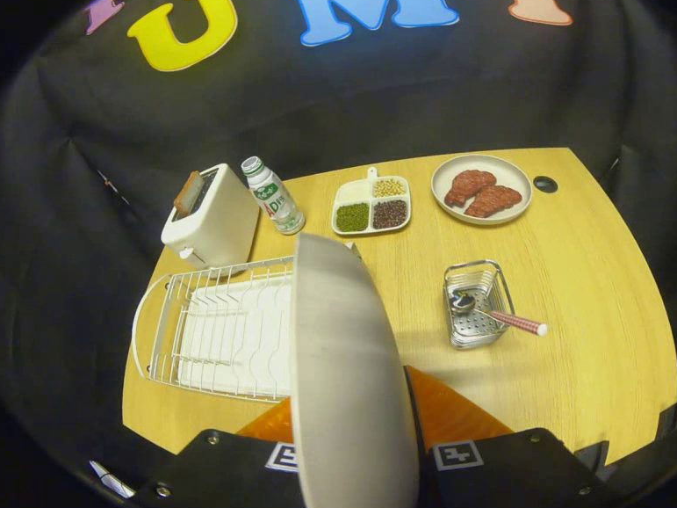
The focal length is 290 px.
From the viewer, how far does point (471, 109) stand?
0.56 m

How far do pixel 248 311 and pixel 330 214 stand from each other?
0.28 m

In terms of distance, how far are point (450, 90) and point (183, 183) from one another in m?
0.80

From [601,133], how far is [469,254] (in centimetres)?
66.5

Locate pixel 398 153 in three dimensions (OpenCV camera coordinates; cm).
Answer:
(15.0, -30.5, 70.3)

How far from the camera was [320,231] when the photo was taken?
0.57 meters

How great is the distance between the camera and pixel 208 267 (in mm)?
523

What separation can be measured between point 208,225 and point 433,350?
1.411 ft

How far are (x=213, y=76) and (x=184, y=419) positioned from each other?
0.83m

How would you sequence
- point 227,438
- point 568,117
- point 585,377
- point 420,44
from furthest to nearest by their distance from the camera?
point 568,117, point 420,44, point 585,377, point 227,438

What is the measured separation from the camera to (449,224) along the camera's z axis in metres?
0.49

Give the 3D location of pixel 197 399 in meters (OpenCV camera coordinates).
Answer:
(-0.279, 0.306, 0.428)

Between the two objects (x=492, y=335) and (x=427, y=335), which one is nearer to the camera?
(x=492, y=335)

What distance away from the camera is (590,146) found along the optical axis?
21.33 inches

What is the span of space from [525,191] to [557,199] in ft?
0.25

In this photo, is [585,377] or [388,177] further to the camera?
[388,177]

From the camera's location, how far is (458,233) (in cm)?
47.1

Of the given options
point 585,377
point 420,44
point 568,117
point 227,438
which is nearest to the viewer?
point 227,438

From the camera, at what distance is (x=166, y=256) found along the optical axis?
70.3 centimetres

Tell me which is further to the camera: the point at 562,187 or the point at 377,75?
the point at 377,75

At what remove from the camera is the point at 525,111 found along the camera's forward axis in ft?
1.71

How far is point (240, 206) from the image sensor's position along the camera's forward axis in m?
0.58

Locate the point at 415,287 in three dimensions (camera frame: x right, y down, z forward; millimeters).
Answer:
(120, 61, 434)
